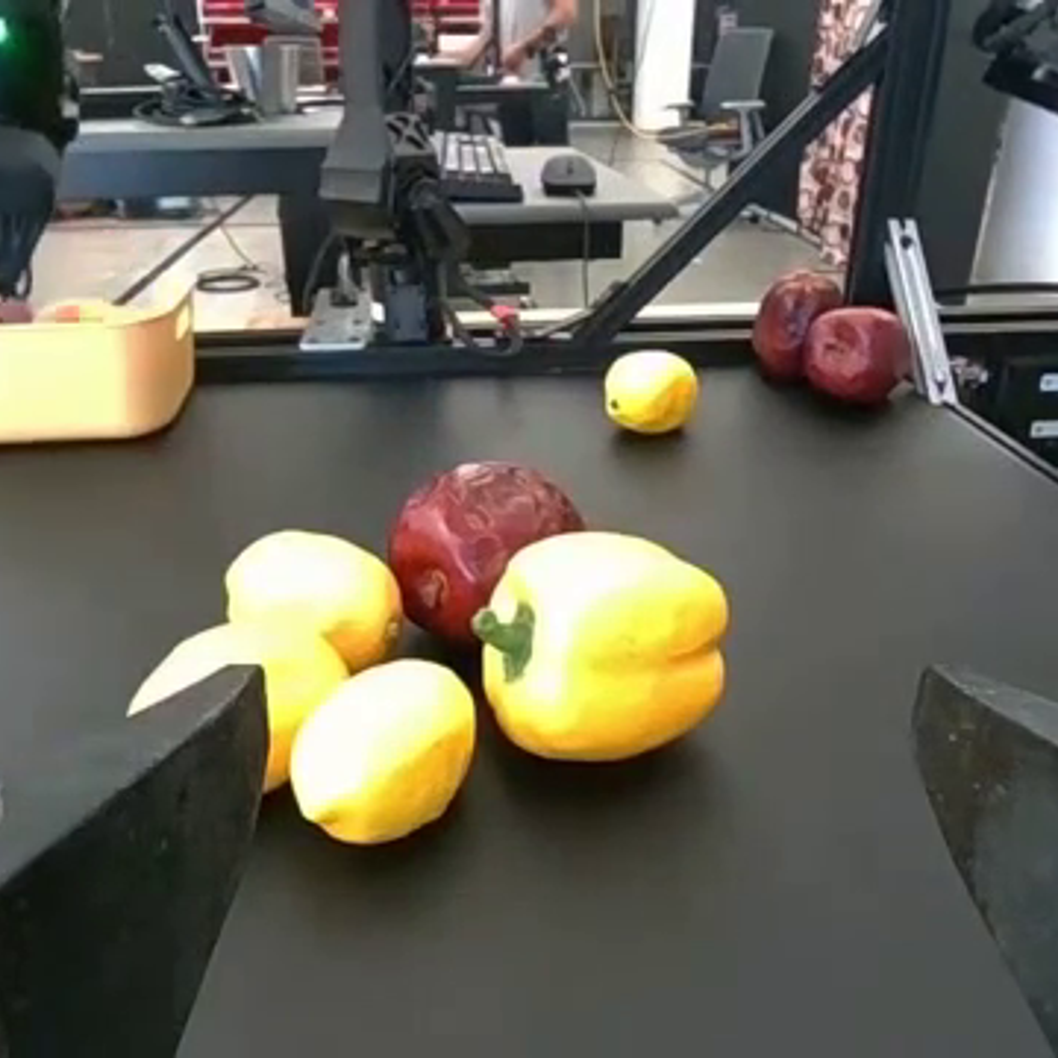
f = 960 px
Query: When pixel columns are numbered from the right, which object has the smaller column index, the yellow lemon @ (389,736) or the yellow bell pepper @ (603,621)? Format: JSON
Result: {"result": "the yellow bell pepper"}
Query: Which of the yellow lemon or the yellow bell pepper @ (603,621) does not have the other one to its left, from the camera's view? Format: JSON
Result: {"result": "the yellow lemon"}
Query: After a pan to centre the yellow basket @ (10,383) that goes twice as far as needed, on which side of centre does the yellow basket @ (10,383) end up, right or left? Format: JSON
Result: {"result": "right"}
